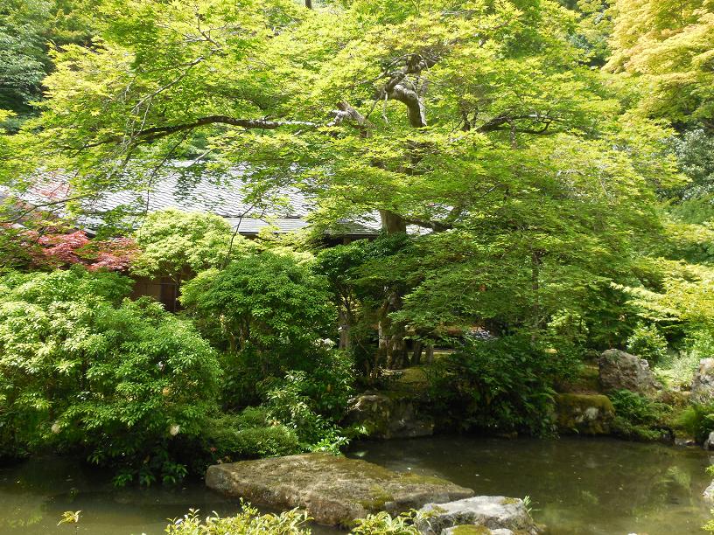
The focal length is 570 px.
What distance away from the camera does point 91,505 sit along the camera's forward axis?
232 inches

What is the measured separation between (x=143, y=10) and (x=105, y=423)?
213 inches

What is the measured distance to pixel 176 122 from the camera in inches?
385

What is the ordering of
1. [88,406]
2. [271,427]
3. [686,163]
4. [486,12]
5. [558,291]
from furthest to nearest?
[686,163], [486,12], [558,291], [271,427], [88,406]

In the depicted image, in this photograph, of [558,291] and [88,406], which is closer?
[88,406]

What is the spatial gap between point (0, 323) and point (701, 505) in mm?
8325

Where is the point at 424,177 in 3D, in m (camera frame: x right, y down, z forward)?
(1.10, -1.47, 9.20)

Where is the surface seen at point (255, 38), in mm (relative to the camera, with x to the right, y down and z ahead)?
(-1526, -3438, 8492)

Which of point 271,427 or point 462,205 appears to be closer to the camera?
point 271,427

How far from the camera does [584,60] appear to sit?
12273 millimetres

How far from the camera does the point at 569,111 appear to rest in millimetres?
10227

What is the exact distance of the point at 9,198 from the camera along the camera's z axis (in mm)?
8953

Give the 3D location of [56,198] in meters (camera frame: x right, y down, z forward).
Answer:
(-5.91, -1.37, 11.15)

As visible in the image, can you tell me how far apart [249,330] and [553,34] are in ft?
31.1

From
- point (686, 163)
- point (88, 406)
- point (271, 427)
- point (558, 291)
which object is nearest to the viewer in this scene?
point (88, 406)

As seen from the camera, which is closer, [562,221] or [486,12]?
[562,221]

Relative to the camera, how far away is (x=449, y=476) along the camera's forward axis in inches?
294

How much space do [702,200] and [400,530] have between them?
14.6 m

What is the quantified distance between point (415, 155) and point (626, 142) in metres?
3.99

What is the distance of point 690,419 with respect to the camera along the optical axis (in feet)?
31.6

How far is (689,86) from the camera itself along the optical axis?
1502 cm

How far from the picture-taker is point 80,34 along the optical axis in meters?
23.8

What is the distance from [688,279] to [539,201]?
4962 millimetres
